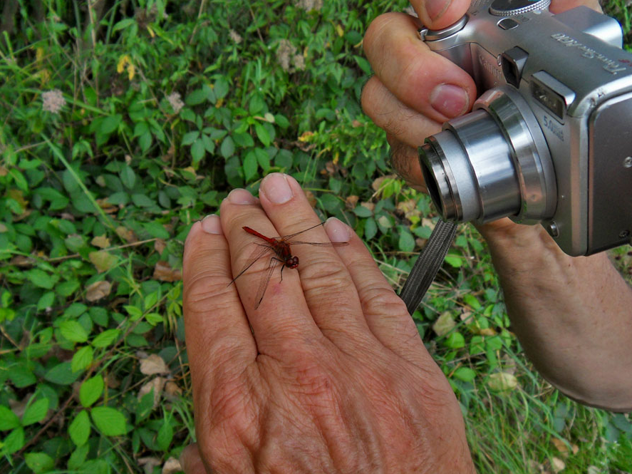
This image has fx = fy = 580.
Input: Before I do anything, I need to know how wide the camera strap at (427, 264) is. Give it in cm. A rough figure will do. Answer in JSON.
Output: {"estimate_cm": 1}
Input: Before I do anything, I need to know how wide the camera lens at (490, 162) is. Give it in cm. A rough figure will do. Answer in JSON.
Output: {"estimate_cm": 4}
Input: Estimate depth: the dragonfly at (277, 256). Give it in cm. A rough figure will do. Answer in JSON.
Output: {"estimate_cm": 24}
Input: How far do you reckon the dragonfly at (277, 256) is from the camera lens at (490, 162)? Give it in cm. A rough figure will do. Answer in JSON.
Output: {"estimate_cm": 9}
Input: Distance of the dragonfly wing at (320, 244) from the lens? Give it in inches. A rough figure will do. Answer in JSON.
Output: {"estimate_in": 10}
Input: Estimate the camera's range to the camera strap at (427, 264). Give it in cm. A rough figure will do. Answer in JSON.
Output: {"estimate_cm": 27}
